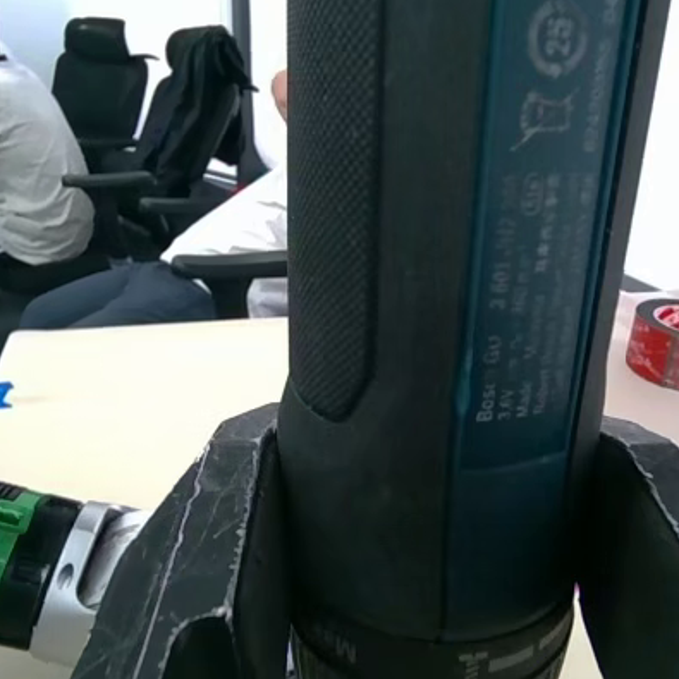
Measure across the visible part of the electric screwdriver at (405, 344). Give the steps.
Actual size: about 3.1 cm
Opposite edges: (291, 342), (605, 349)
Size in the image = sqrt((605 - 291)^2 + (349 - 342)^2) = 314 px
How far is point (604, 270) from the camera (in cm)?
6.2
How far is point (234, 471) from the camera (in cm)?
6.9
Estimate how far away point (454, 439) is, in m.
0.062
